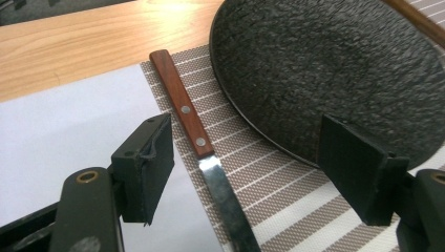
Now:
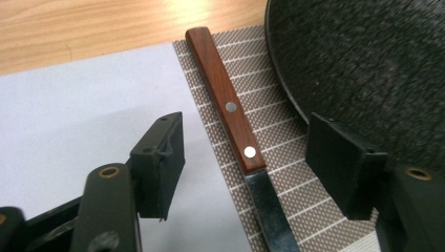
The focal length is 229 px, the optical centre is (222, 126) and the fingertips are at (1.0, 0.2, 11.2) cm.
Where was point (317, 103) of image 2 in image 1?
[253, 100]
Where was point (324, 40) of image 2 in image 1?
[262, 51]
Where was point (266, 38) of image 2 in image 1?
[210, 54]
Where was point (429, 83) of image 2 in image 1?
[350, 77]
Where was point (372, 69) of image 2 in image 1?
[302, 70]
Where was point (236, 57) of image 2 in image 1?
[190, 71]
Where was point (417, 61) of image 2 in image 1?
[340, 60]
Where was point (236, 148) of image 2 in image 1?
[190, 140]
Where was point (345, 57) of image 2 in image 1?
[281, 62]
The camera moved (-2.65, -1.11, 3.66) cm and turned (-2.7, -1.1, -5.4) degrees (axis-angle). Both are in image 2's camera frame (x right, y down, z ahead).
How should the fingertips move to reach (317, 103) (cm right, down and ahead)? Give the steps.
Match in image 1: (253, 100)
Lens distortion: small
Without the rotation = (253, 100) rotated by (2.7, 1.1, 5.4) degrees = (261, 92)
Disparity in x = 261 - 317 = -56 px
Pixels from centre = 261 - 222 = 39 px
Depth = (focal length * move right - pixels from centre * move ahead) / disparity = (229 * (-2.65) - 39 * 3.66) / (-56) = (-606.85 - 142.74) / (-56) = -749.59 / (-56) = 13.4 cm
Right of the camera = (x - centre x) * depth / focal length = (317 - 222) * 13.4 / 229 = 5.6 cm
Down from the camera = (y - centre y) * depth / focal length = (103 - 126) * 13.4 / 229 = -1.3 cm
From the fingertips = (right, down, depth) - fingertips = (5.6, -1.3, 13.4) - (1.0, 0.2, 11.2) = (4.6, -1.5, 2.2) cm
Is that point where the fingertips would close? no
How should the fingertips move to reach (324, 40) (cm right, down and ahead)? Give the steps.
Match in image 1: (262, 51)
Lens distortion: small
Without the rotation = (262, 51) rotated by (2.7, 1.1, 5.4) degrees = (275, 43)
Disparity in x = 275 - 324 = -49 px
Pixels from centre = 275 - 222 = 53 px
Depth = (focal length * move right - pixels from centre * move ahead) / disparity = (229 * (-2.65) - 53 * 3.66) / (-49) = (-606.85 - 193.98) / (-49) = -800.83 / (-49) = 16.3 cm
Right of the camera: about 7.4 cm
Down from the camera: about -6.2 cm
From the fingertips = (right, down, depth) - fingertips = (7.4, -6.2, 16.3) - (1.0, 0.2, 11.2) = (6.4, -6.4, 5.1) cm
Is that point where the fingertips would close? no
